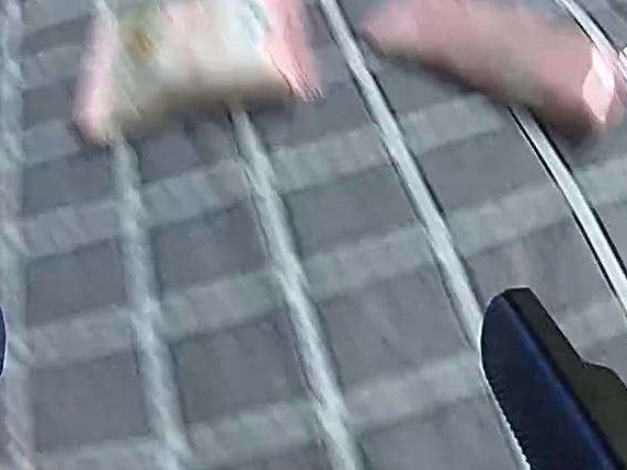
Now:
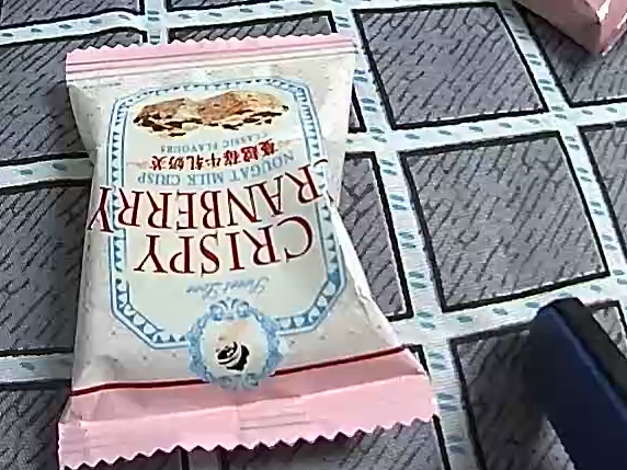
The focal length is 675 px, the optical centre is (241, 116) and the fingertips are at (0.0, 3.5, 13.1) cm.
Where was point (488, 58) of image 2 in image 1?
[514, 162]
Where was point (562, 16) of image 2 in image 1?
[562, 116]
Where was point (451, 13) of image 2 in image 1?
[480, 130]
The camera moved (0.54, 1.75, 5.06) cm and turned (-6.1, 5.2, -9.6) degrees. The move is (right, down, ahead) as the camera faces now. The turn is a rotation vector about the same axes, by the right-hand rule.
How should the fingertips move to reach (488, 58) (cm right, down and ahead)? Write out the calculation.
Match in image 1: (514, 162)
Lens distortion: too large to triangulate
Depth by eye ≈ 14.5 cm
Right of the camera ≈ 5.6 cm
Down from the camera ≈ -1.3 cm
Offset = (right, down, depth) − fingertips = (5.6, -1.3, 14.5) − (0.0, 3.5, 13.1) = (5.6, -4.8, 1.4) cm
Between the fingers? no
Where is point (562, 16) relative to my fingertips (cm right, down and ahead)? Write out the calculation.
Match in image 1: (562, 116)
Lens distortion: too large to triangulate
Depth by eye ≈ 14.5 cm
Right of the camera ≈ 7.6 cm
Down from the camera ≈ -2.4 cm
Offset = (right, down, depth) − fingertips = (7.6, -2.4, 14.5) − (0.0, 3.5, 13.1) = (7.6, -5.9, 1.4) cm
Between the fingers? no
